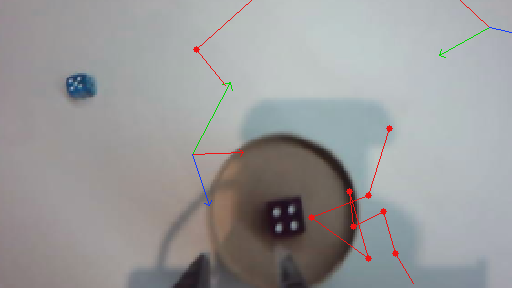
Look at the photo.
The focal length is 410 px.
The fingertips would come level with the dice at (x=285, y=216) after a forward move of 0.036 metres.
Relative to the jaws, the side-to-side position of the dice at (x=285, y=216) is 0.009 metres to the right.
